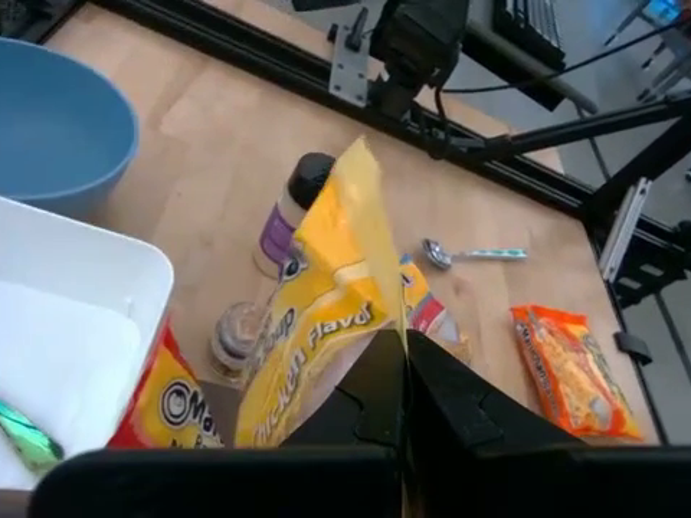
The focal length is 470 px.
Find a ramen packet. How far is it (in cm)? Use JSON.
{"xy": [336, 301], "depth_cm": 12.6}
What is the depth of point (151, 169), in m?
0.413
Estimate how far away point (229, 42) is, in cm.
54.7
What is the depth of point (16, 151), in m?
0.344
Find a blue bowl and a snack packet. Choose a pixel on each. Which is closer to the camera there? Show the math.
Blue bowl: at (9, 121), depth ≈ 34.5 cm
Snack packet: at (585, 405), depth ≈ 42.9 cm
Comparison: 34.5 < 42.9
Closer to the camera: blue bowl
